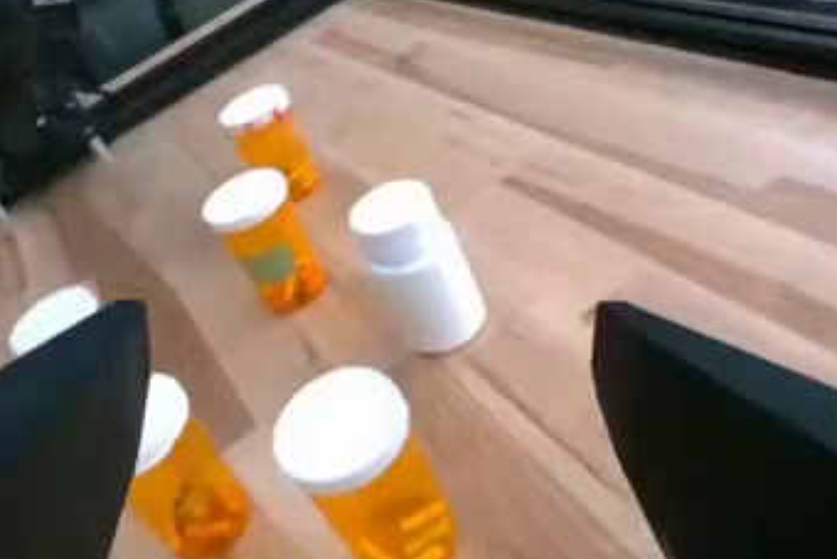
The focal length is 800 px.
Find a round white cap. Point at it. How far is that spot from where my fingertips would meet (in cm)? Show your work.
Where the fingertips would meet: pixel (380, 331), depth ≈ 10.9 cm
Round white cap: pixel (171, 402), depth ≈ 29.3 cm
Forward = object depth - fingertip depth = 29.3 - 10.9 = 18.4 cm
Right of the fingertips ≈ -5.9 cm
Down from the fingertips ≈ 5.8 cm
Straight-line distance = √(forward² + right² + down²) = √(18.4² + (-5.9)² + 5.8²) = 20.2 cm
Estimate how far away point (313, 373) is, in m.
0.37
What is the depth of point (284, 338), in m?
0.40
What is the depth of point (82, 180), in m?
0.70
